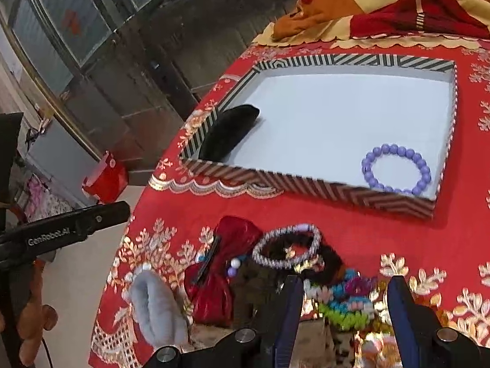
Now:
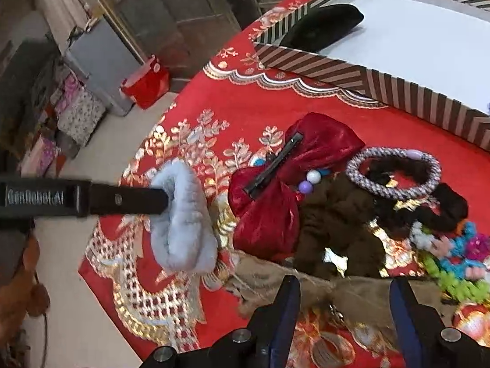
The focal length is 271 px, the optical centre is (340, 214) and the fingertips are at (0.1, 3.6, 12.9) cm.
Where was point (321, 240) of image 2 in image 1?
[247, 307]
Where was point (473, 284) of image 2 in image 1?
[354, 314]
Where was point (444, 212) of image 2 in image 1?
[325, 267]
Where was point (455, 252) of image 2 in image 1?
[337, 295]
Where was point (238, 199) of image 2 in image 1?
[191, 288]
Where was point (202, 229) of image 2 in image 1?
[172, 315]
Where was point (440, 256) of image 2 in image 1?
[325, 301]
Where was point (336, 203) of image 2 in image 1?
[251, 280]
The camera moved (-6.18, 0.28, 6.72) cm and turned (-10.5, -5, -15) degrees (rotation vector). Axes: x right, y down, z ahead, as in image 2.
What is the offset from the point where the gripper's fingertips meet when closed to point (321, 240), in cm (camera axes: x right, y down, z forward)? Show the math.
Match in image 1: (247, 307)
Lens distortion: too large to triangulate
Depth: about 16.5 cm
Right of the camera = (x - centre x) * depth / focal length = (321 - 340) * 16.5 / 271 = -1.2 cm
Down from the camera = (y - centre y) * depth / focal length = (240 - 214) * 16.5 / 271 = 1.6 cm
Offset = (right, down, depth) - fingertips = (-1.2, 1.6, 16.5) - (0.1, 3.6, 12.9) = (-1.3, -2.0, 3.6) cm
Between the fingers? no
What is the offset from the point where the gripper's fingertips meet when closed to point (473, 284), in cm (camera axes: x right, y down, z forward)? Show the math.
Match in image 1: (354, 314)
Lens distortion: too large to triangulate
Depth: about 13.6 cm
Right of the camera: about 7.5 cm
Down from the camera: about 3.9 cm
Offset = (right, down, depth) - fingertips = (7.5, 3.9, 13.6) - (0.1, 3.6, 12.9) = (7.4, 0.3, 0.7) cm
Between the fingers? no
